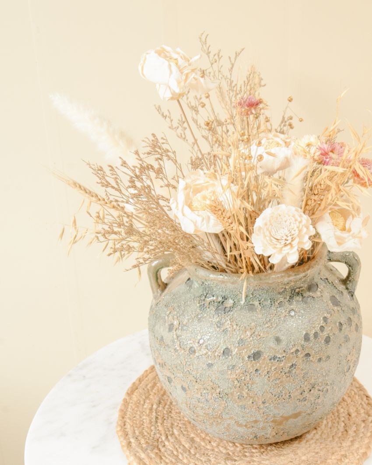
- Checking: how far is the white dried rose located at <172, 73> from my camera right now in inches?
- 30.1 inches.
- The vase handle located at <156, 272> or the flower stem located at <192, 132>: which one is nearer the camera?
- The flower stem.
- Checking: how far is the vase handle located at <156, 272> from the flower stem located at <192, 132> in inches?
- 7.7 inches.
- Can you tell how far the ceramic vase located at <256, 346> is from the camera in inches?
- 31.8 inches.
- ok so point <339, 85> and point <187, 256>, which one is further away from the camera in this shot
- Point <339, 85>.
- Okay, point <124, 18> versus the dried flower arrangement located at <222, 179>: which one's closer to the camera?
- The dried flower arrangement located at <222, 179>.
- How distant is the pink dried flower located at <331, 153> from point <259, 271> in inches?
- 5.9 inches.
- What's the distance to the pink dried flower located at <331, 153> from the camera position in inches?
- 30.3 inches.
